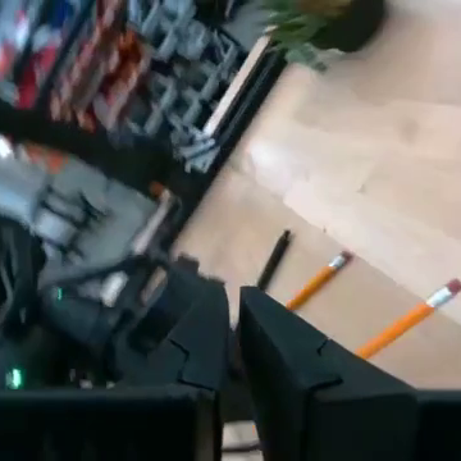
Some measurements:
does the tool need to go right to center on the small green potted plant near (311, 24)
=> Yes.
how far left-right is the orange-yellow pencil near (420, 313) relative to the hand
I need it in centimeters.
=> It's 14 cm to the right.
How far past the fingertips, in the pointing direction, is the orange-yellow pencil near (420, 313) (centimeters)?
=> Roughly 14 cm.
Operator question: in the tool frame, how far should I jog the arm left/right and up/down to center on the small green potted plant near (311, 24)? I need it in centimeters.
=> Move the gripper 12 cm to the right and 11 cm up.
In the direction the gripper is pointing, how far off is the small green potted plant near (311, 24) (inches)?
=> 16 in in the pointing direction.
